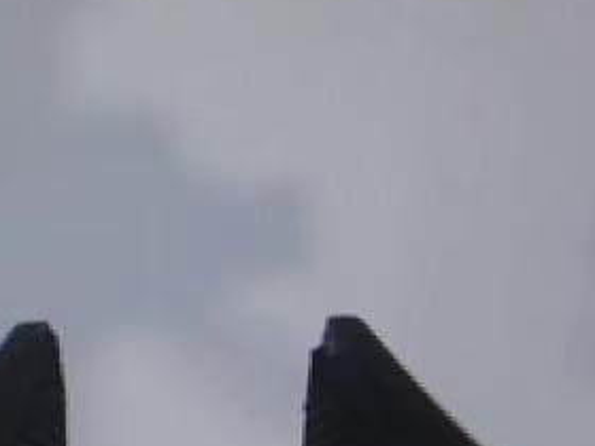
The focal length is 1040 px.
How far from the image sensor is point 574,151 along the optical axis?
1.090ft

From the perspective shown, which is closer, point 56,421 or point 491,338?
point 56,421

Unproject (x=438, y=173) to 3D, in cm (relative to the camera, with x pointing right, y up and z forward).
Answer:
(4.3, 1.6, 32.4)

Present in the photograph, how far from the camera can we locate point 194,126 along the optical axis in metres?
0.314

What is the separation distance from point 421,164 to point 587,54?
0.066 meters

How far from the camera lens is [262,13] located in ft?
1.062

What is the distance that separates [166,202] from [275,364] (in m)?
0.056

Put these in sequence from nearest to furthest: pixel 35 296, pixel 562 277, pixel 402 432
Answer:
pixel 402 432
pixel 35 296
pixel 562 277

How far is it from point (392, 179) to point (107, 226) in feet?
0.287

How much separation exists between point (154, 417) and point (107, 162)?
7.5 centimetres

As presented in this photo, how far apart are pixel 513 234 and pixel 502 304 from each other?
0.071 feet

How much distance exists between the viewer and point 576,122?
0.334 meters

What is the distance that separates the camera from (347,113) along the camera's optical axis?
0.323 m

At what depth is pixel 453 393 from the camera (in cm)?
31.3

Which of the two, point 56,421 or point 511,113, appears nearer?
point 56,421

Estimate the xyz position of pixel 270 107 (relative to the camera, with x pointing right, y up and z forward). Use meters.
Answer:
(-0.008, 0.036, 0.319)

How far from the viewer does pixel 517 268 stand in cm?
32.3

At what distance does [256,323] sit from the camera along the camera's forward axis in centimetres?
30.7

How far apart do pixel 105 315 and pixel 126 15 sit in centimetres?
9.3

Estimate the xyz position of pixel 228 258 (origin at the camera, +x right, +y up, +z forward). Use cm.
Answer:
(-2.0, -1.0, 30.9)

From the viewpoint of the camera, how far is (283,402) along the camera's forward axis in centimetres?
30.5

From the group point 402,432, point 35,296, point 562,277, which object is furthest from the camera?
point 562,277
